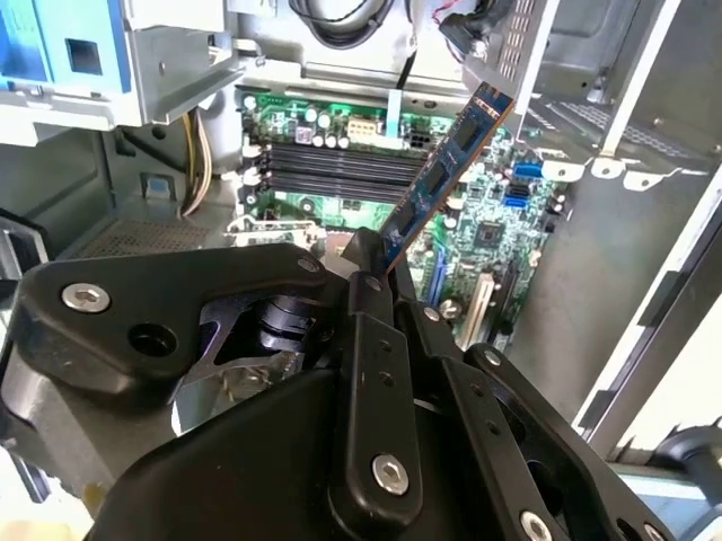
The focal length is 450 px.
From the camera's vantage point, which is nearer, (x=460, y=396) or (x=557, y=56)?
(x=460, y=396)

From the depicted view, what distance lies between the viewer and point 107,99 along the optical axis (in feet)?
0.552

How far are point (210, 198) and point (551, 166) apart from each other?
262 mm

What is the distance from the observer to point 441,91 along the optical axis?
12.31 inches

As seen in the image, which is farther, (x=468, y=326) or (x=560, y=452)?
(x=468, y=326)

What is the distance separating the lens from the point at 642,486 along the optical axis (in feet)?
1.664

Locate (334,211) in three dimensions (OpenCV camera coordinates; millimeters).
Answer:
(-20, -46, 350)

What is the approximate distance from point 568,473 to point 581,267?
0.252 metres

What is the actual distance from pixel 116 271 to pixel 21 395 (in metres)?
0.023

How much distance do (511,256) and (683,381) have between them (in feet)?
0.869

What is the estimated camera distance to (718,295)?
0.638 feet

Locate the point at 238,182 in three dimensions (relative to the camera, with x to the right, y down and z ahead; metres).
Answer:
(-0.093, -0.068, 0.343)

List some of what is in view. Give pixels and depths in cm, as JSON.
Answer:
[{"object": "ram", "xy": [446, 169], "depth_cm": 13.5}]

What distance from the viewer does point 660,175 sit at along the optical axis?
0.183 m

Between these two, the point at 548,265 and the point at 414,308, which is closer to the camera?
the point at 414,308

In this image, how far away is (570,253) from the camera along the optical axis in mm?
327

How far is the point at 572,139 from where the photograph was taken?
0.203m

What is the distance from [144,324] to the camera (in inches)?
2.79
